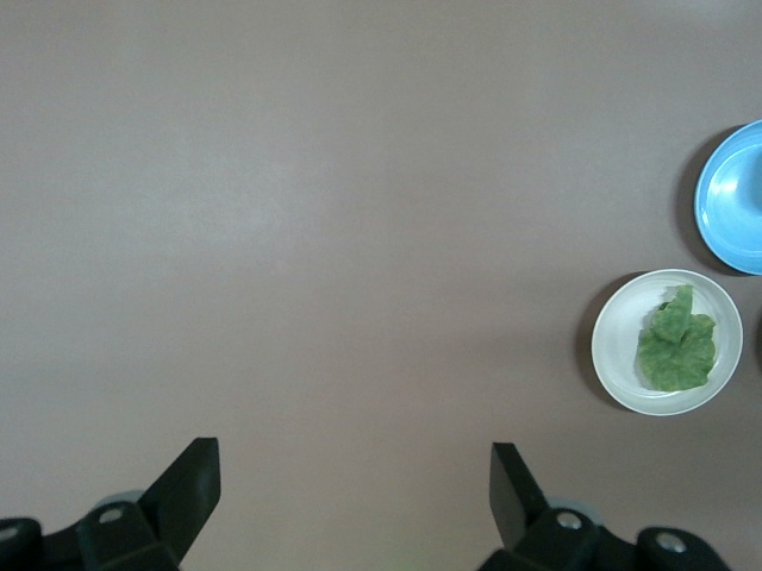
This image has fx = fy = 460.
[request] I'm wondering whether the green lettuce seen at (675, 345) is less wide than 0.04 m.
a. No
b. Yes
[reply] a.
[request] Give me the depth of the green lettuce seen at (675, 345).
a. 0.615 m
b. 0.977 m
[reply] a.
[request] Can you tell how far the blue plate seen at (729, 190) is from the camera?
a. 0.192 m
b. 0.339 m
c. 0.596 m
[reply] c.
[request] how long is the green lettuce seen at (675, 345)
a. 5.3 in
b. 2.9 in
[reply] a.
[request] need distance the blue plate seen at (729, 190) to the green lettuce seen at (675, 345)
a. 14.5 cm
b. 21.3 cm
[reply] b.
